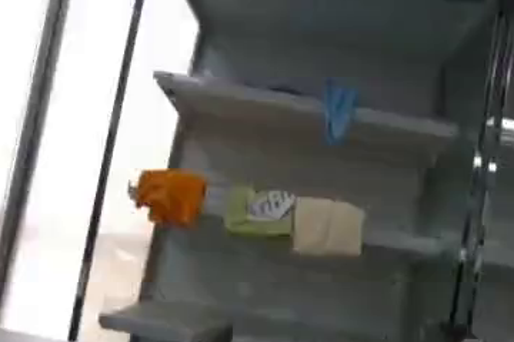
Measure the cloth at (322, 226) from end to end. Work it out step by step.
Actual span: about 18.4 cm
Edges: (295, 225), (362, 229)
Span in pixels = sqrt((362 - 295)^2 + (229 - 225)^2) = 67 px
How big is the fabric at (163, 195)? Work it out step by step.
Actual span: about 19.4 cm
Edges: (134, 191), (204, 201)
Span in pixels = sqrt((204 - 134)^2 + (201 - 191)^2) = 71 px
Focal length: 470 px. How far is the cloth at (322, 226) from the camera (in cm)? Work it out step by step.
Depth = focal length * actual span / span in pixels = 470 * 18.4 / 67 = 129.1 cm
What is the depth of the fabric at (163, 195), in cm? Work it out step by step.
Depth = focal length * actual span / span in pixels = 470 * 19.4 / 71 = 128.4 cm
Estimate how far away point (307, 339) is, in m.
1.425
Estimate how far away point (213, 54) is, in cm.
174.1
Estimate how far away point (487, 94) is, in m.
1.214
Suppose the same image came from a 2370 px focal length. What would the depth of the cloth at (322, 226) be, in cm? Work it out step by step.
Depth = focal length * actual span / span in pixels = 2370 * 18.4 / 67 = 650.9 cm
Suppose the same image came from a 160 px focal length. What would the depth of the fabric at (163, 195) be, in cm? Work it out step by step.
Depth = focal length * actual span / span in pixels = 160 * 19.4 / 71 = 43.7 cm
